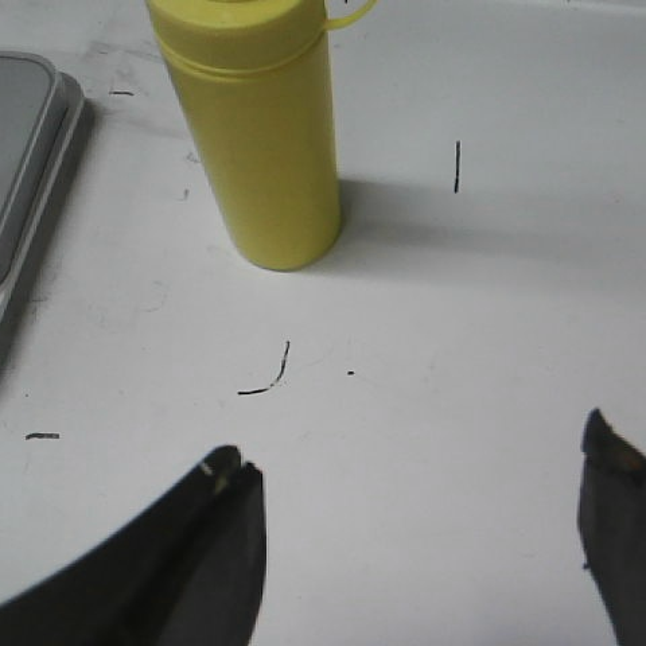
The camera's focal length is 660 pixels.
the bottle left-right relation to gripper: left
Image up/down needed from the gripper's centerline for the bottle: up
